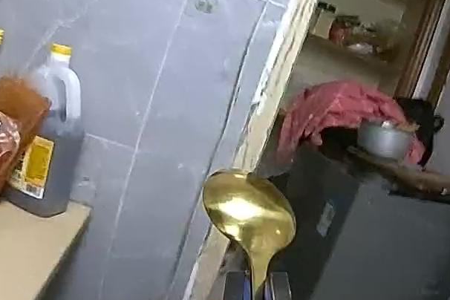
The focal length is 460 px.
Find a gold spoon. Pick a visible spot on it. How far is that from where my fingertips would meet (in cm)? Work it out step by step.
Where the fingertips would meet: pixel (253, 289), depth ≈ 13.1 cm
Gold spoon: pixel (243, 203), depth ≈ 13.4 cm
Ahead = object depth - fingertip depth = 13.4 - 13.1 = 0.3 cm
Right of the fingertips ≈ -0.3 cm
Down from the fingertips ≈ -2.5 cm
Straight-line distance = √(ahead² + right² + down²) = √(0.3² + (-0.3)² + (-2.5)²) = 2.5 cm
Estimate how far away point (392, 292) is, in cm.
130.4
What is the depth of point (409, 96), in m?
2.000
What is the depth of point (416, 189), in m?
1.287
